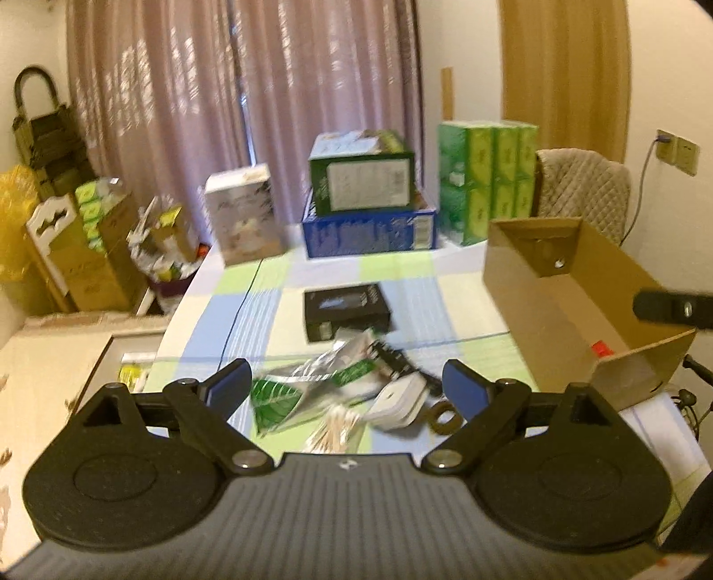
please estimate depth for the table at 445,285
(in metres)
around 0.595 m

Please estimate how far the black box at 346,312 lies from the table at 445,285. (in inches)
around 8.4 in

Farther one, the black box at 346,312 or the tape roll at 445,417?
the black box

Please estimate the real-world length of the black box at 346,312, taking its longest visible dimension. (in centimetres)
around 12.7 cm

